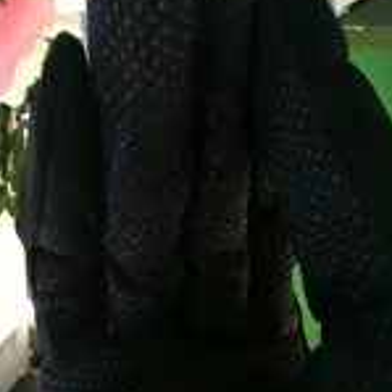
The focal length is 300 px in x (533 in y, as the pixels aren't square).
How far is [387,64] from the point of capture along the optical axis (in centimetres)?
40.0

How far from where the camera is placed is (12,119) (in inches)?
109.93

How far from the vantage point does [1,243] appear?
297.9 cm

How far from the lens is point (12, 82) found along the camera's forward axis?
0.12 m

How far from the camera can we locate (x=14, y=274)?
3207mm

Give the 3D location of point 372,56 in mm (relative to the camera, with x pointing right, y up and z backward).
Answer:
(224, 101, -397)

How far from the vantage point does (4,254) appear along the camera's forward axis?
303.1cm

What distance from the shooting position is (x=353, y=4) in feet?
0.65

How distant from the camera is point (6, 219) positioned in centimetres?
303.3

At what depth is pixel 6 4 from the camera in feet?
0.39
